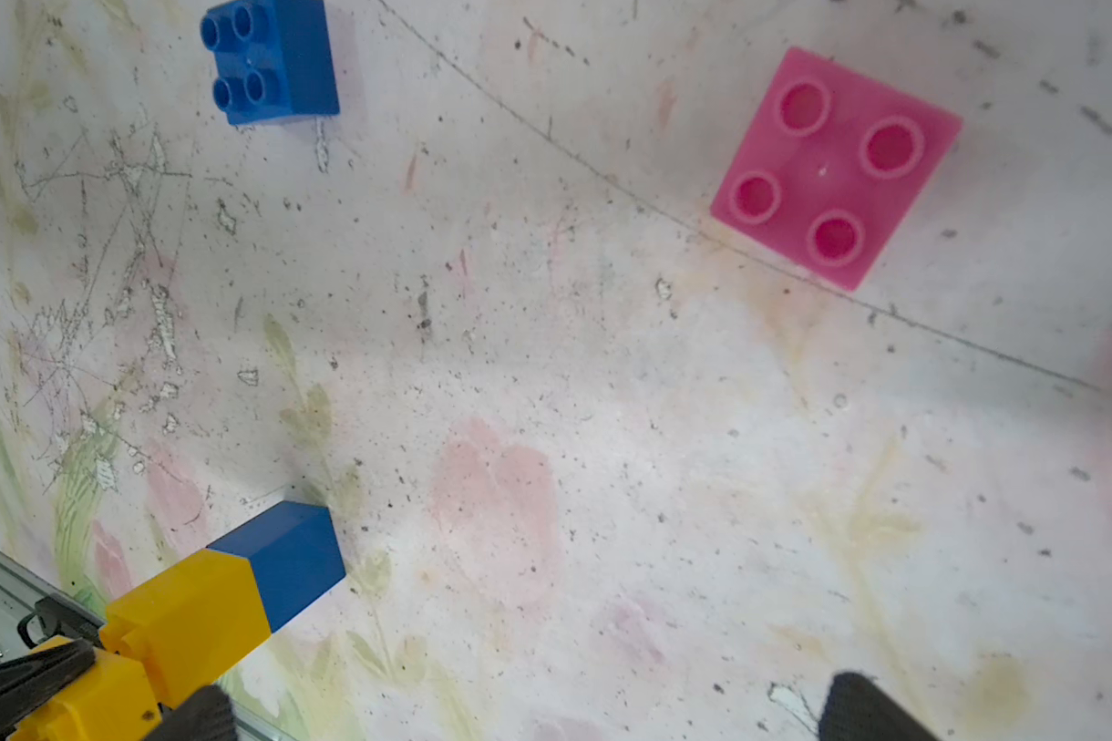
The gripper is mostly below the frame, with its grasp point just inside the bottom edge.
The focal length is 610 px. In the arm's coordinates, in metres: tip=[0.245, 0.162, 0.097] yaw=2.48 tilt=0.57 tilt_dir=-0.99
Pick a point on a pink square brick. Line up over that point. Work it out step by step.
Pink square brick: at (842, 148)
Going straight down, the gripper lands at: (693, 481)
Gap right in the image ~ 0.028 m
Gap up in the image ~ 0.079 m
Image right, in the arm's axes = (cos(yaw), sin(yaw)) = (cos(2.48), sin(2.48)) = (-0.789, 0.614)
Image up, in the arm's axes = (-sin(yaw), cos(yaw)) = (-0.614, -0.789)
Move = gap right * image right + gap up * image up = 0.028 * (-0.789, 0.614) + 0.079 * (-0.614, -0.789) = (-0.071, -0.045) m
Target = tip + move = (0.245, 0.162) + (-0.071, -0.045) = (0.174, 0.117) m
Length of the move = sqrt((-0.071)**2 + (-0.045)**2) = 0.084 m
Lined up to begin with (within 0.02 m)? 0.084 >= 0.02, so no
